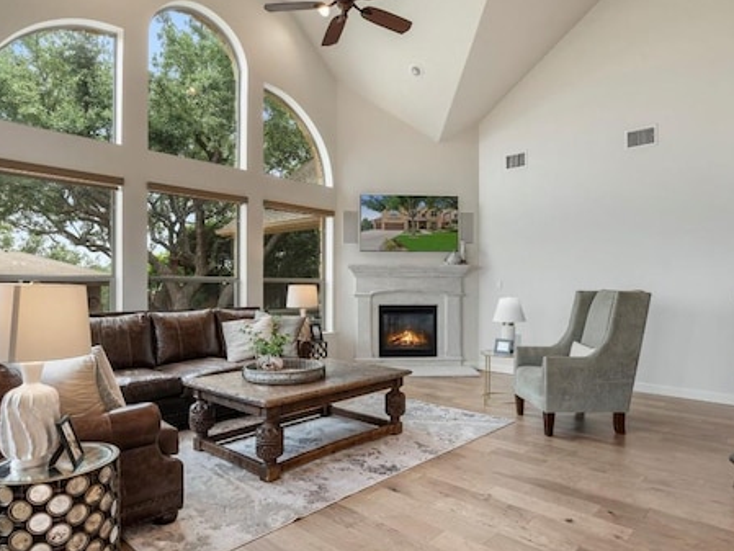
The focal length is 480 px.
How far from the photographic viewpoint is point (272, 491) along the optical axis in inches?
108

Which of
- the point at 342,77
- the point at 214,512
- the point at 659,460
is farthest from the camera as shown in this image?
the point at 342,77

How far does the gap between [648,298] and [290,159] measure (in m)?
4.64

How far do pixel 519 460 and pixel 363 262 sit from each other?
13.3 feet

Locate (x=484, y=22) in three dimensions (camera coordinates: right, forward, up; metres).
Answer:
(1.24, 5.05, 2.66)

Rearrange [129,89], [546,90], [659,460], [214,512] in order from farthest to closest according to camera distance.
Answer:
[546,90] > [129,89] > [659,460] > [214,512]

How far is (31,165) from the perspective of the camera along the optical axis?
4273 mm

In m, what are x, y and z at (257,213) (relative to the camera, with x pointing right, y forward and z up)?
(-1.34, 6.00, 0.76)

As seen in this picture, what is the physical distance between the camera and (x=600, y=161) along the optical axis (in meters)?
5.41

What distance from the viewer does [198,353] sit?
470 centimetres

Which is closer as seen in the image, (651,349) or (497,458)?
(497,458)

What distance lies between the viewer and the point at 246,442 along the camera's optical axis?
138 inches

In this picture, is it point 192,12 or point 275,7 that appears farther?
point 192,12

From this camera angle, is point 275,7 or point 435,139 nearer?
point 275,7

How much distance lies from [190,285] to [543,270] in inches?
166

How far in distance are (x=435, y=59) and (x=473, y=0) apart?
2.94ft

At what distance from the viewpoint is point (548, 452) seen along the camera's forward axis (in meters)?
3.28

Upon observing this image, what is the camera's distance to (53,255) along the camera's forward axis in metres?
4.50

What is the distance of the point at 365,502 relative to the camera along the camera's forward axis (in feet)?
8.45

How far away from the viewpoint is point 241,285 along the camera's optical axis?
5.90 meters

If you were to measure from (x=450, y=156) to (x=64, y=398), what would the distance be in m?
5.72

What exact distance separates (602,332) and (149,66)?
5154 mm

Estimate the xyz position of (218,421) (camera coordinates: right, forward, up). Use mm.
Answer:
(-1283, 4195, -1266)
